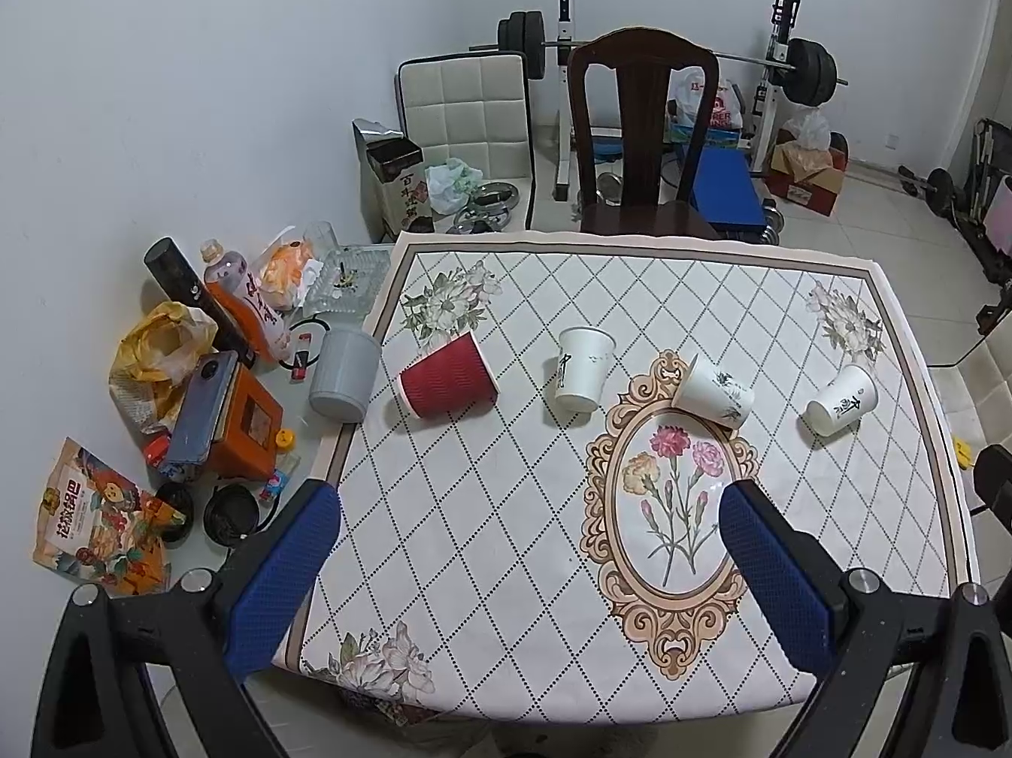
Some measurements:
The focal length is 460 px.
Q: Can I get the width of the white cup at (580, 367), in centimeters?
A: 6.0 cm
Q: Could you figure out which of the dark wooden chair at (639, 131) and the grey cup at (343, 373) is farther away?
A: The dark wooden chair
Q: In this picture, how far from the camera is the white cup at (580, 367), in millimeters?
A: 547 mm
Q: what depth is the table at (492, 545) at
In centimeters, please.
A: 48.2 cm
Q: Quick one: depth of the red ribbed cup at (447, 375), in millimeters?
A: 540 mm
